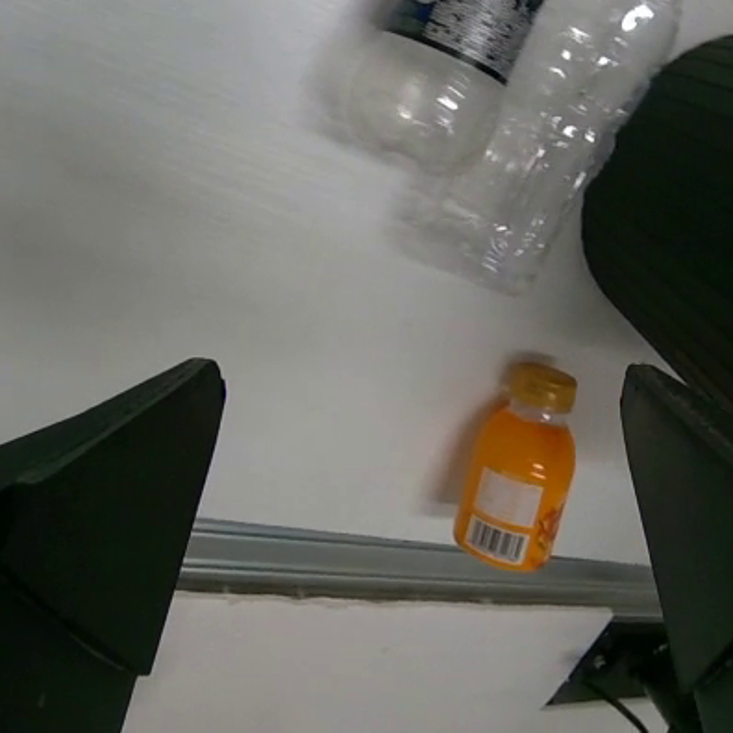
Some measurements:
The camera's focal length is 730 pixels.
* **gripper advance to level with the orange bottle at [524, 454]:** 11.8cm
* **hand lateral shift for the orange bottle at [524, 454]:** 5.3cm right
